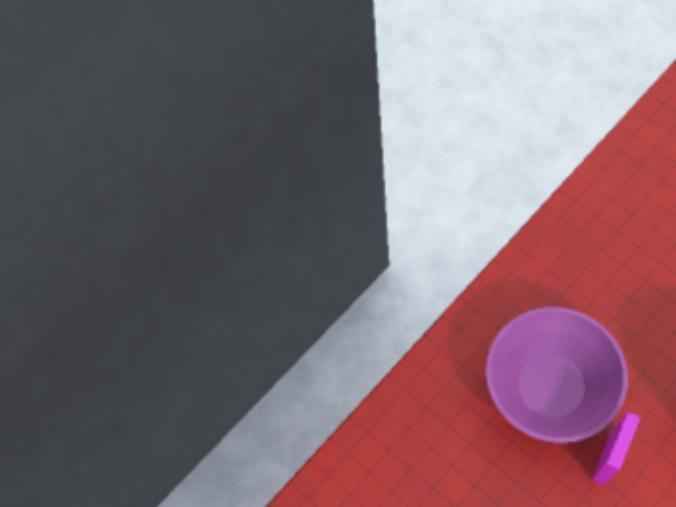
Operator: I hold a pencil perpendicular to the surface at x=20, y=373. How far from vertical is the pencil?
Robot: 90 deg
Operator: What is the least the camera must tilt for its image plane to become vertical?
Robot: 64 deg
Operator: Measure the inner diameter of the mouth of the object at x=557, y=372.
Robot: 8.7 centimeters
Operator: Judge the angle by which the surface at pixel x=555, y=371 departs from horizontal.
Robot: 0 deg
